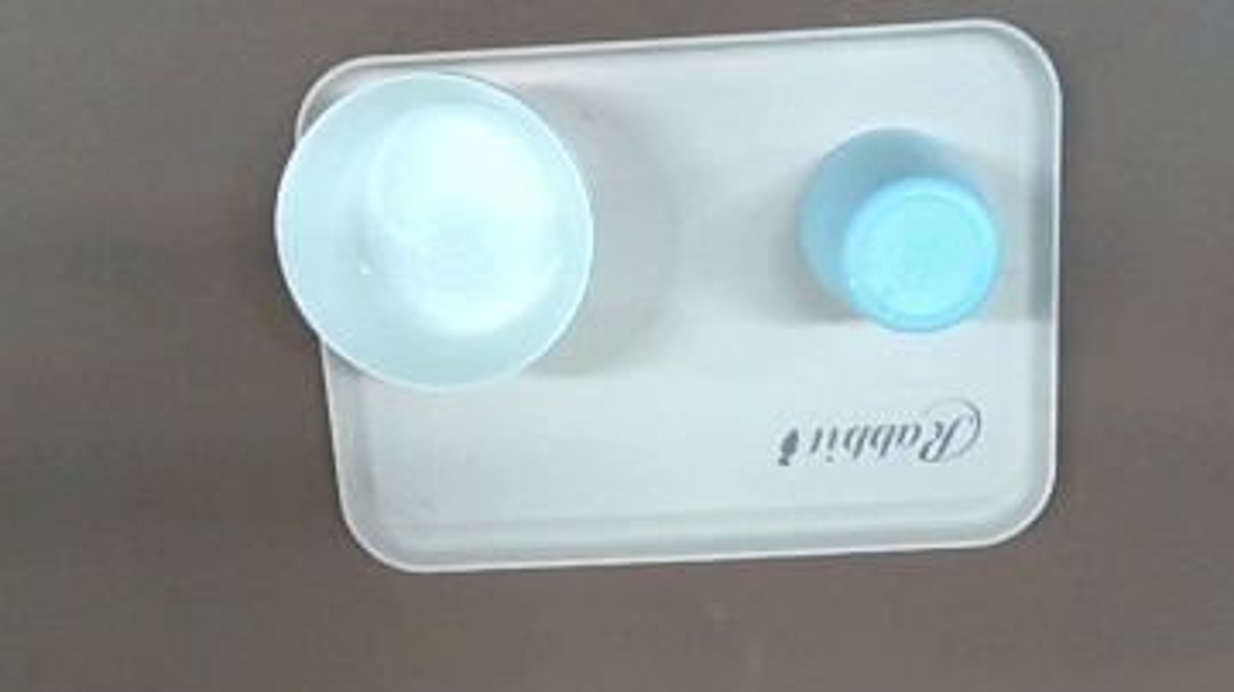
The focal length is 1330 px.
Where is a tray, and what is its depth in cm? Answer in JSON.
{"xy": [718, 416], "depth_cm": 57.0}
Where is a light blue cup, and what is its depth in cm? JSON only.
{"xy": [899, 238], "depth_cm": 43.4}
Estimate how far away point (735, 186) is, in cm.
54.5
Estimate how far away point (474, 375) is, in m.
0.510
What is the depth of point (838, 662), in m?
0.597
